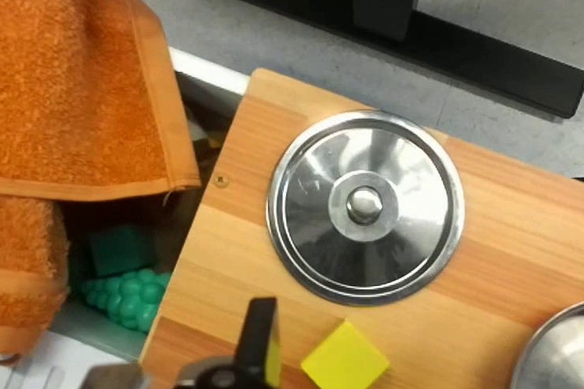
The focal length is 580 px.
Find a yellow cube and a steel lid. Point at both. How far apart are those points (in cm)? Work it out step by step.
Yellow cube: at (346, 366), depth ~ 29.0 cm
Steel lid: at (365, 204), depth ~ 31.0 cm
Difference across the image ~ 8.3 cm
Depth difference = 31.0 - 29.0 = 2.0 cm
Total distance = sqrt(difference across the image**2 + depth difference**2) = sqrt(8.3**2 + 2.0**2) = 8.5 cm
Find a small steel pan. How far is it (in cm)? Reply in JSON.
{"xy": [569, 378], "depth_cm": 31.1}
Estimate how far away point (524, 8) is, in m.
0.908
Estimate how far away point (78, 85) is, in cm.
29.9
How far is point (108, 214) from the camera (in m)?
0.367
